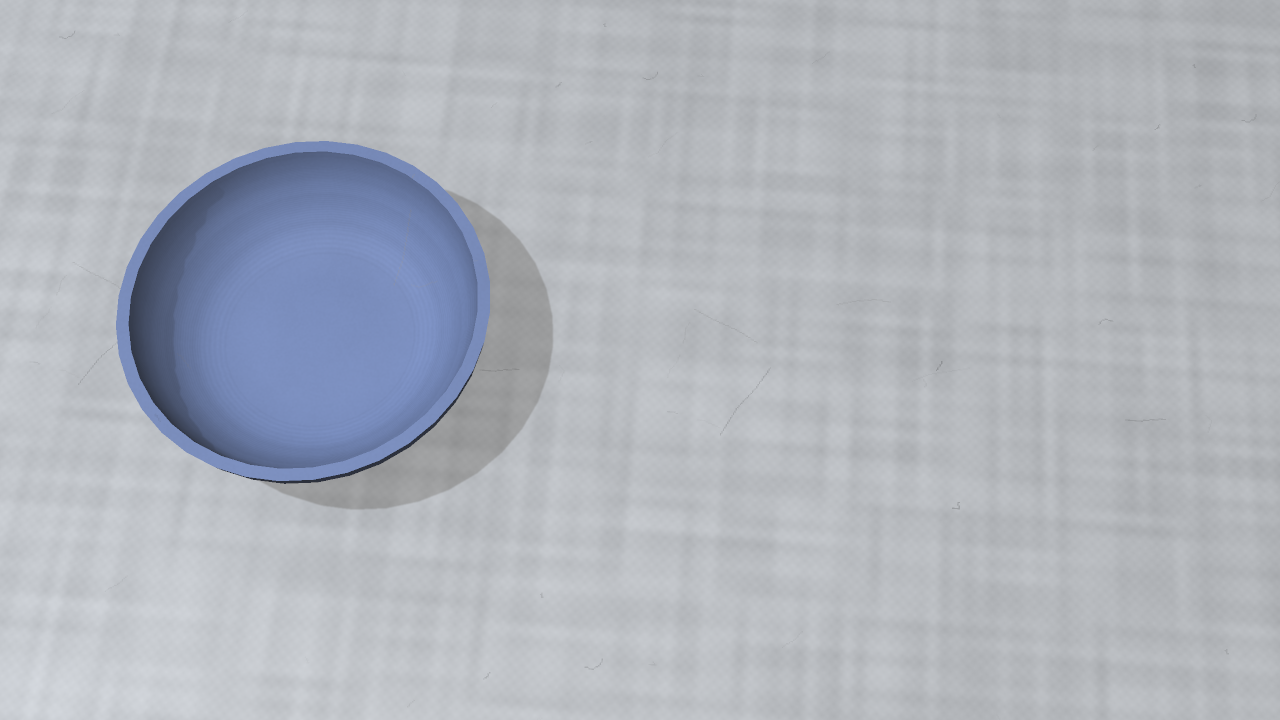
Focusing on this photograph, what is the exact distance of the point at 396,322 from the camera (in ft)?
1.335

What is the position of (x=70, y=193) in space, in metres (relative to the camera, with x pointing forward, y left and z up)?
(0.426, 0.150, 0.044)

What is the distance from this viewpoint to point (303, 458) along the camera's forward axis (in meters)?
0.387

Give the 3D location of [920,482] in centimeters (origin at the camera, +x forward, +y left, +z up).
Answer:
(39.4, -6.9, -3.0)

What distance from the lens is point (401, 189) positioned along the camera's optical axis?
0.405 metres

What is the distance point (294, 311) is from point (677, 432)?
102 mm

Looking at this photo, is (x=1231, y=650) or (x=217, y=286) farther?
(x=217, y=286)

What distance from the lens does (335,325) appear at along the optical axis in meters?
0.407

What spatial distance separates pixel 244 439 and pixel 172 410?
18 mm

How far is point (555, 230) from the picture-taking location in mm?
421

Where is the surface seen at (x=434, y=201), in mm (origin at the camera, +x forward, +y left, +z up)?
(399, 51, 39)

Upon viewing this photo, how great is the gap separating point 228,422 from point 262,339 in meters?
0.024

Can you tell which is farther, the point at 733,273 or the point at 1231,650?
the point at 733,273

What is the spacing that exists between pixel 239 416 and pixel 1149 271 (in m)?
0.234

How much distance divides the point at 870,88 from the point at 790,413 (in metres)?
0.098

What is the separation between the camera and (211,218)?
40.5 cm

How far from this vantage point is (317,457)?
0.387 metres

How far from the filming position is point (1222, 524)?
1.279ft

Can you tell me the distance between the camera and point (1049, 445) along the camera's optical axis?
0.398 meters

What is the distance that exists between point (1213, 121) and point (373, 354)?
0.759 feet
